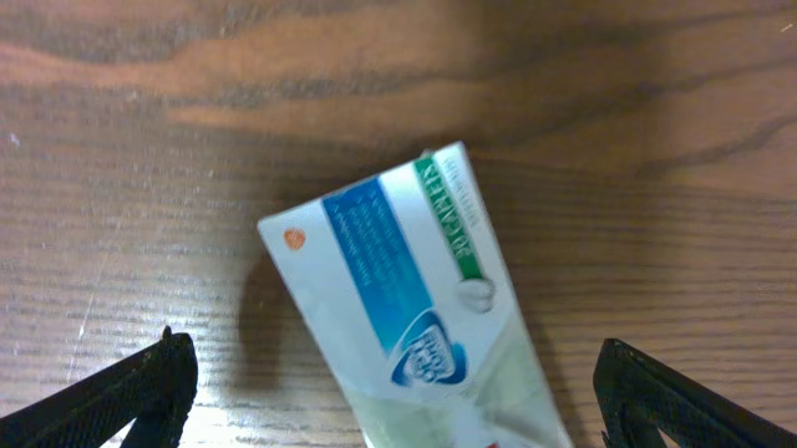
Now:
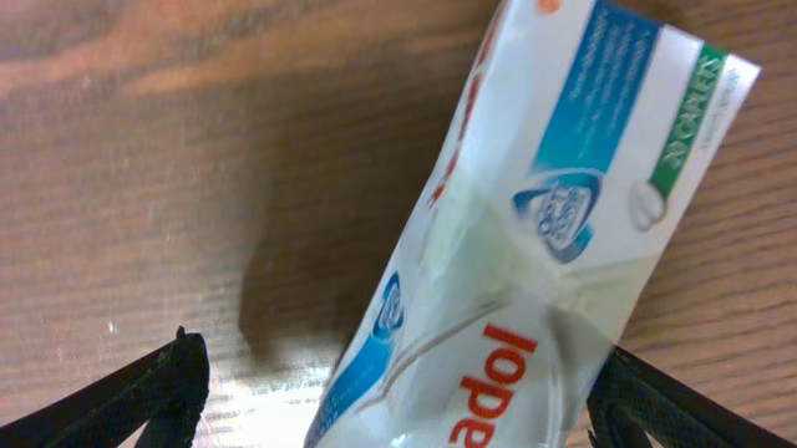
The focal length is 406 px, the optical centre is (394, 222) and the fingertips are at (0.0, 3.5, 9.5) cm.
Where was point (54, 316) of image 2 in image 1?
[22, 308]
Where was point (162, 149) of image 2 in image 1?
[188, 176]
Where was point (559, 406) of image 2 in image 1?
out of view
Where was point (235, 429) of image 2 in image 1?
out of view
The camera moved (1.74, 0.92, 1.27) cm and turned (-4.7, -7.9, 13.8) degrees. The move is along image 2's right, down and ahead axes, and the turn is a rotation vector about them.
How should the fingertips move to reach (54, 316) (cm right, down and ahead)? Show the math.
In image 1: (22, 308)
Lens distortion: small
Without the rotation = (22, 308) rotated by (4.7, 7.9, -13.8) degrees = (142, 337)
Shift in x = 142 - 54 = 88 px
Pixels from centre = 142 - 394 = -252 px
Depth = (focal length · move right - pixels from centre · move ahead) / shift = (406 · 1.74 - (-252) · 1.27) / 88 = (706.44 - (-320.04)) / 88 = 1026.48 / 88 = 11.7 cm
Right of the camera ≈ -10.0 cm
Down from the camera ≈ 2.8 cm
Offset = (right, down, depth) - fingertips = (-10.0, 2.8, 11.7) - (0.0, 3.5, 9.5) = (-10.0, -0.7, 2.2) cm
Between the fingers? no
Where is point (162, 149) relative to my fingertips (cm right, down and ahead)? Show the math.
In image 1: (188, 176)
Lens distortion: small
Without the rotation = (188, 176) rotated by (4.7, 7.9, -13.8) degrees = (244, 188)
Shift in x = 244 - 162 = 82 px
Pixels from centre = 244 - 394 = -150 px
Depth = (focal length · move right - pixels from centre · move ahead) / shift = (406 · 1.74 - (-150) · 1.27) / 82 = (706.44 - (-190.5)) / 82 = 896.94 / 82 = 10.9 cm
Right of the camera = (x - centre x) · depth / focal length = (162 - 394) · 10.9 / 406 = -6.2 cm
Down from the camera = (y - centre y) · depth / focal length = (149 - 222) · 10.9 / 406 = -2.0 cm
Offset = (right, down, depth) - fingertips = (-6.2, -2.0, 10.9) - (0.0, 3.5, 9.5) = (-6.2, -5.5, 1.4) cm
Between the fingers? no
